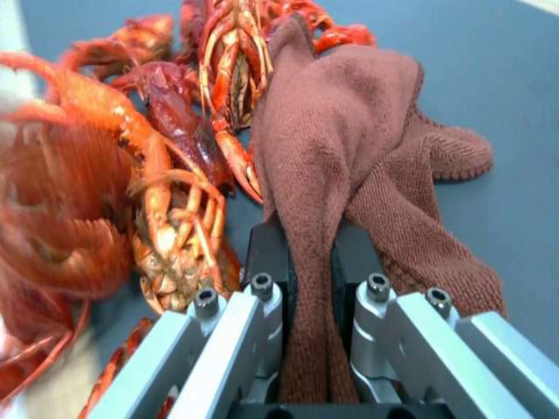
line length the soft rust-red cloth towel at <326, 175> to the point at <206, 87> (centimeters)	10
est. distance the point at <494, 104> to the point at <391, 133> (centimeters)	12
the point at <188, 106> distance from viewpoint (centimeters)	17
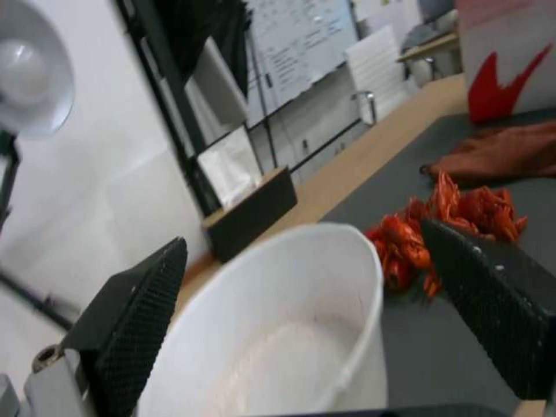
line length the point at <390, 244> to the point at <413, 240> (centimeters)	3
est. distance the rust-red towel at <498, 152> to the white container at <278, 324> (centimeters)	36
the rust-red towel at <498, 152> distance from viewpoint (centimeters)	40
